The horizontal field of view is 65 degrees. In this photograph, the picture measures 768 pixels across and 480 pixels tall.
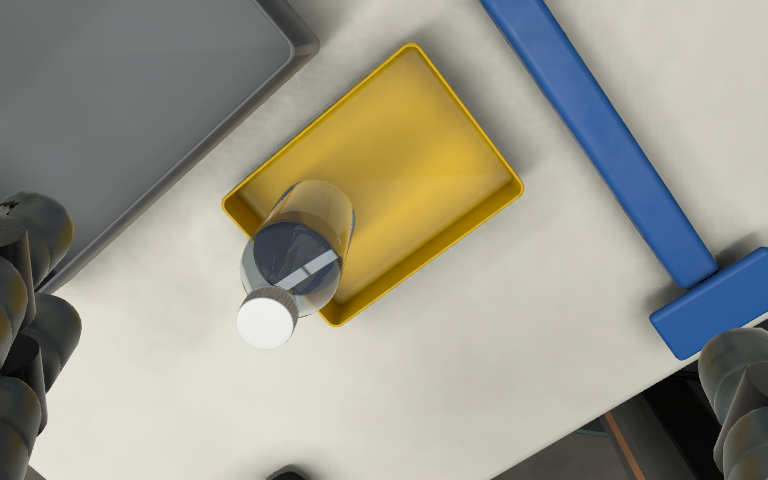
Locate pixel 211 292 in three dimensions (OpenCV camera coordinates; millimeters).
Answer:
(-176, 54, 609)

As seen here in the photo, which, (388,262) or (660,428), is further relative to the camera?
(660,428)

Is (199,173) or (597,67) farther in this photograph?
(199,173)

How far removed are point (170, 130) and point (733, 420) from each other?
0.533 meters

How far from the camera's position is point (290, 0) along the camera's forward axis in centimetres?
51.3

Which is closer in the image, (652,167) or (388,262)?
(652,167)

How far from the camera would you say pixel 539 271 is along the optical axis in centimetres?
58.8

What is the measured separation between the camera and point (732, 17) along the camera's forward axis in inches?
19.84

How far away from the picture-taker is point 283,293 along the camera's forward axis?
0.373 metres

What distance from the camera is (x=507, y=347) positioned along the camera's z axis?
0.618 m

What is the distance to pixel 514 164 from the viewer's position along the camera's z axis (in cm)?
55.3

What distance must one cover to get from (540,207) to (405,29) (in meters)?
0.205

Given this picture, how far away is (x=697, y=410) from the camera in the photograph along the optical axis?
3.519 feet

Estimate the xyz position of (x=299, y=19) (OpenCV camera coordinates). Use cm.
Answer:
(-7.0, -18.3, 49.6)

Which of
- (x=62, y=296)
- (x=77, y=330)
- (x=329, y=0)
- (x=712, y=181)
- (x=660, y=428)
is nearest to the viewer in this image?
(x=77, y=330)

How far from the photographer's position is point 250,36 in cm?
52.1

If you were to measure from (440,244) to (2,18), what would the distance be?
434mm

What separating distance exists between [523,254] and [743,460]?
1.638 feet

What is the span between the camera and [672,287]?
0.589 m

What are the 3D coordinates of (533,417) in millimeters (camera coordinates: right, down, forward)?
(162, 192, 645)

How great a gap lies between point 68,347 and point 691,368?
127.5 centimetres

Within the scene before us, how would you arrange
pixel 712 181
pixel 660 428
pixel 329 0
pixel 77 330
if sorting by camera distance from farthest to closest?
pixel 660 428 → pixel 712 181 → pixel 329 0 → pixel 77 330

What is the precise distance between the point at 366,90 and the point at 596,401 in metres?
0.403
